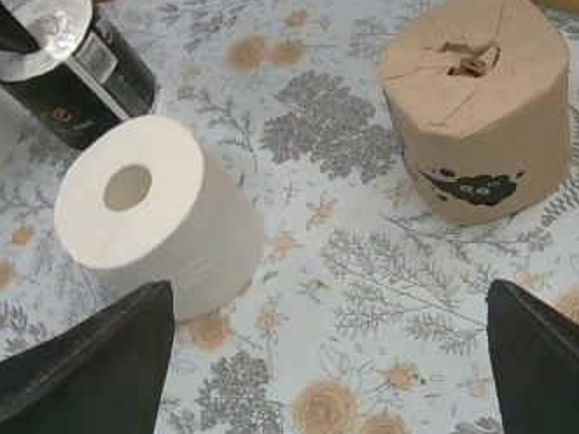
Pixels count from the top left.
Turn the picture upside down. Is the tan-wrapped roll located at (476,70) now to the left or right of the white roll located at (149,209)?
left
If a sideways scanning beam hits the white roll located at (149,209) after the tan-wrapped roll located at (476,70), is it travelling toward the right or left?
left
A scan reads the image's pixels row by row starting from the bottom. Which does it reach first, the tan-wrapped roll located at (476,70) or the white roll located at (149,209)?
the white roll
